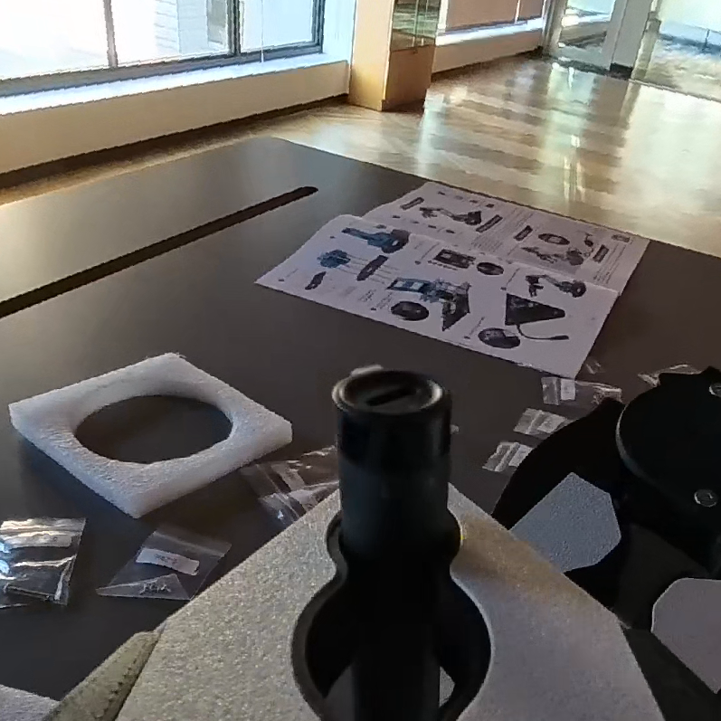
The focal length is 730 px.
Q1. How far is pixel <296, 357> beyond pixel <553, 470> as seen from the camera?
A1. 35.8 cm

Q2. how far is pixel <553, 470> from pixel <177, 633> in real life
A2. 13.8 cm

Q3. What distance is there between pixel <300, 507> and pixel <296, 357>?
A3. 18.4 cm

